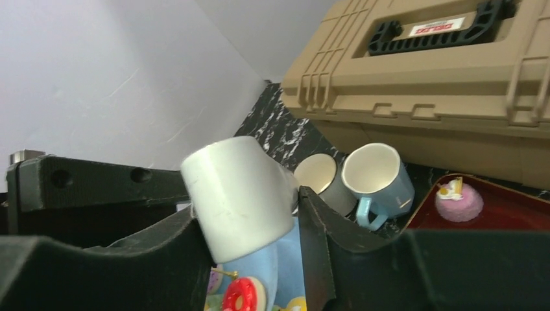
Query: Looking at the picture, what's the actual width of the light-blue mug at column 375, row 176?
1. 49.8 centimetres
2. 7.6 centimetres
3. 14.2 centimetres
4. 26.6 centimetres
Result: 2.
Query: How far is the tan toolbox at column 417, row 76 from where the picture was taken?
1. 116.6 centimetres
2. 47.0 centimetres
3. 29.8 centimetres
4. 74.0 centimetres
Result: 3.
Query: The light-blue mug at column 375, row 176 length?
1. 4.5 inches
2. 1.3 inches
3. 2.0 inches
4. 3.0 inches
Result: 1.
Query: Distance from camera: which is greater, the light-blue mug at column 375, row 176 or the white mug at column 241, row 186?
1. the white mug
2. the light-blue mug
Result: 2.
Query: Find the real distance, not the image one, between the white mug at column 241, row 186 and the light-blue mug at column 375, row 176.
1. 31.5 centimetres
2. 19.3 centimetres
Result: 1.
